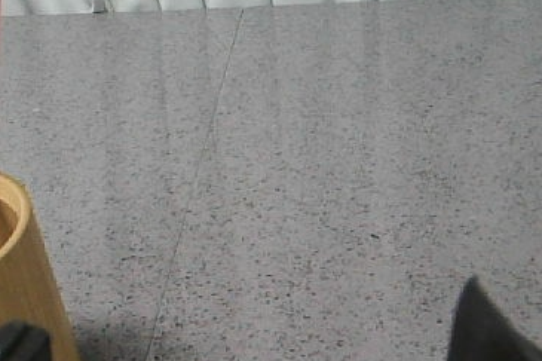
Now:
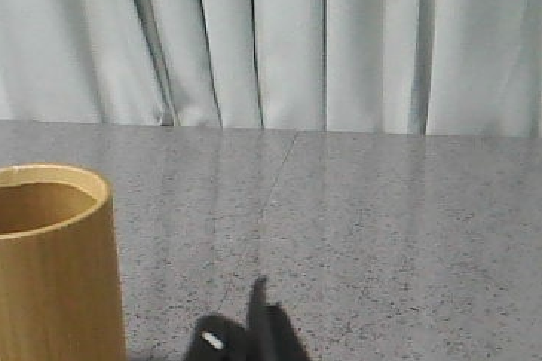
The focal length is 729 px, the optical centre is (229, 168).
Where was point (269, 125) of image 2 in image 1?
[211, 3]
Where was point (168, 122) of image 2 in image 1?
[101, 8]
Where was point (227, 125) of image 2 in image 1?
[166, 7]
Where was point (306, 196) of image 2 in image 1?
[257, 97]
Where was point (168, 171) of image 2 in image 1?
[107, 76]
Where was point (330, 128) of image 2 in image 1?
[277, 1]
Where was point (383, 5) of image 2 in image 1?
out of view
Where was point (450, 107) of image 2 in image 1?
out of view
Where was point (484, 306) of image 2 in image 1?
[446, 225]
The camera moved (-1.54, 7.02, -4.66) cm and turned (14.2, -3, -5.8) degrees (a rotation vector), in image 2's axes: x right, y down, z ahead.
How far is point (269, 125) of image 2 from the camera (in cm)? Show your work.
Match in image 1: (211, 3)
Lens distortion: small
Without the rotation = (211, 3) rotated by (-14.2, 3, 5.8) degrees = (257, 187)
Disparity in y = 187 - 125 = 62 px
Pixels from centre = 187 - 168 = 19 px
Depth = (focal length * move down - pixels from centre * move ahead) / disparity = (729 * 7.02 - 19 * (-4.66)) / 62 = (5117.58 - (-88.54)) / 62 = 5206.12 / 62 = 84.0 cm
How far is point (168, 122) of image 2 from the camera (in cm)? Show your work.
Match in image 1: (101, 8)
Lens distortion: small
Without the rotation = (101, 8) rotated by (-14.2, 3, 5.8) degrees = (150, 182)
Disparity in y = 182 - 122 = 60 px
Pixels from centre = 182 - 168 = 14 px
Depth = (focal length * move down - pixels from centre * move ahead) / disparity = (729 * 7.02 - 14 * (-4.66)) / 60 = (5117.58 - (-65.24)) / 60 = 5182.82 / 60 = 86.4 cm
